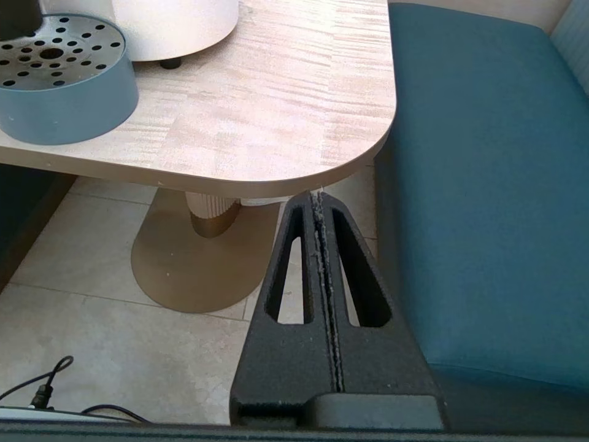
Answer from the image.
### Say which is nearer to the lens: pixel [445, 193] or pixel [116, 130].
pixel [116, 130]

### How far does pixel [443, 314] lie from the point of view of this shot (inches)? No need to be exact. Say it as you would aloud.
twenty-two inches

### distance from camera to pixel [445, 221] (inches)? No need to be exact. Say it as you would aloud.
twenty-six inches

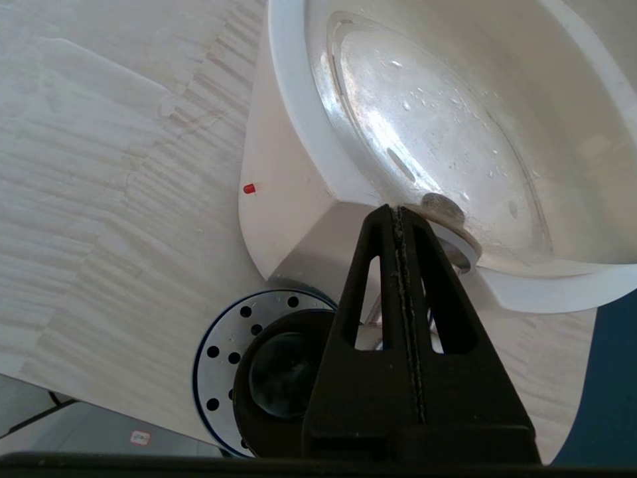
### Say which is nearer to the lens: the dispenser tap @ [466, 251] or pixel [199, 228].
the dispenser tap @ [466, 251]

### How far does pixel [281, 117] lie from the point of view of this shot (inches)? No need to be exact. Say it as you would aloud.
five inches

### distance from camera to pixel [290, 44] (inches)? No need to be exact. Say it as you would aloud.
six inches

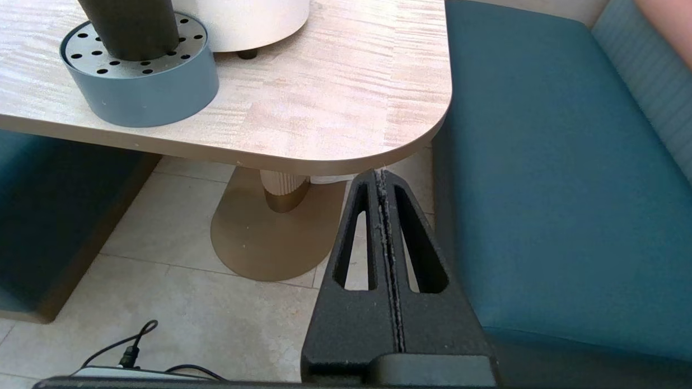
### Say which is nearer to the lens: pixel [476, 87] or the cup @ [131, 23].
the cup @ [131, 23]

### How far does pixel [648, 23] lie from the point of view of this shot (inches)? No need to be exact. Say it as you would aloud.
thirty-six inches

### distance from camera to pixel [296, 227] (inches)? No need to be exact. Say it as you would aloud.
forty-two inches

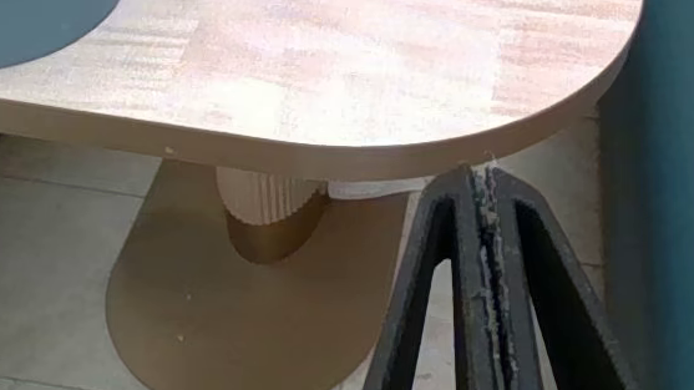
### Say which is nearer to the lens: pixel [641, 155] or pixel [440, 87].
pixel [440, 87]

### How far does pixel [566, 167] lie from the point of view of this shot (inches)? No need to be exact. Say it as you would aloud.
forty-nine inches

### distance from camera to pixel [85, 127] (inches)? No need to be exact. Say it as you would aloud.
thirteen inches

